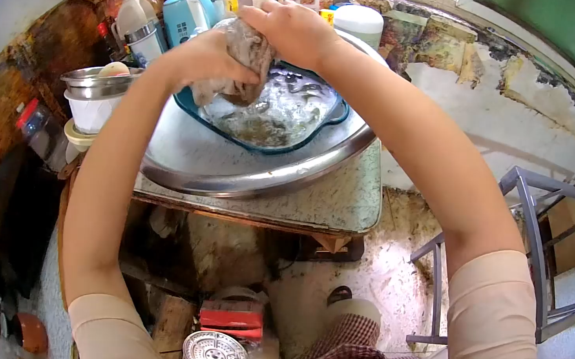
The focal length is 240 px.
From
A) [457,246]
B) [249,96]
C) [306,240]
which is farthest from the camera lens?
[306,240]

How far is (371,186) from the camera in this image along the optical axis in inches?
13.73

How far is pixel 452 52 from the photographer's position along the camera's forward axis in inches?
20.06

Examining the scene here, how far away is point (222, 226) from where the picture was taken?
111.3cm

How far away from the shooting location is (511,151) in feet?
2.27

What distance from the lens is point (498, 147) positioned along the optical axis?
0.71 m

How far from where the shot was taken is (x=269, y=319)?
864mm

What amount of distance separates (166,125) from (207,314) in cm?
57.5

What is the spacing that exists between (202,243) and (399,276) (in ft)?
3.04

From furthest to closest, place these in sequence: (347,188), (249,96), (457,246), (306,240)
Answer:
(306,240) → (347,188) → (249,96) → (457,246)

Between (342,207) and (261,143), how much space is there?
5.66 inches

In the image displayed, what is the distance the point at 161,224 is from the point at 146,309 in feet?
1.26

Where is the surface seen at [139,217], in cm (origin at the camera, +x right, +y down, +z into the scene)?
(-66.3, 16.0, 91.5)

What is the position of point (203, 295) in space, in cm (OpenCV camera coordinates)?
(-33.7, 44.6, 82.4)

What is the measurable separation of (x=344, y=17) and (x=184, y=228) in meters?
1.07

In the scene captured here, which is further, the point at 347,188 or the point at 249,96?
the point at 347,188

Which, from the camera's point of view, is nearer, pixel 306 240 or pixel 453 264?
pixel 453 264

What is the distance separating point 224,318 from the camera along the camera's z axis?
0.63 metres

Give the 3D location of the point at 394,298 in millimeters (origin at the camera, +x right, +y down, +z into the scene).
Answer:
(460, 519, 884)

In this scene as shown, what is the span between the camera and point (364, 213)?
32.7cm

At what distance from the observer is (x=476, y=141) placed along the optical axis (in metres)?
0.75

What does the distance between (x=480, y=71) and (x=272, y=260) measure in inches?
41.42
